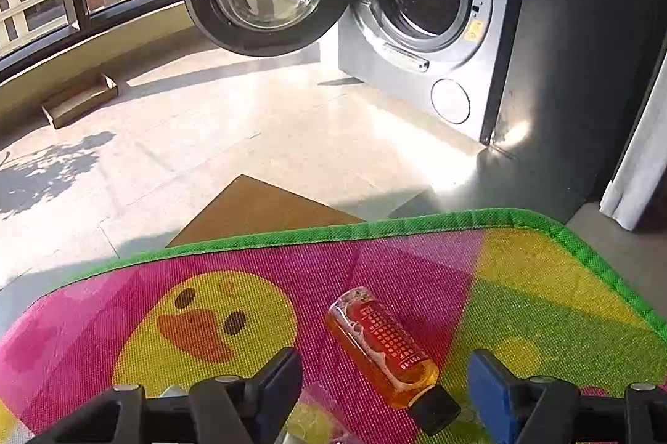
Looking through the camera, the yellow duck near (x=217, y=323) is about 24cm away.
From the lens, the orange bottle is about 20cm away.
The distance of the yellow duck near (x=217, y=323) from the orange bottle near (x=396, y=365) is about 10cm.
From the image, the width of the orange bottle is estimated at 3cm.
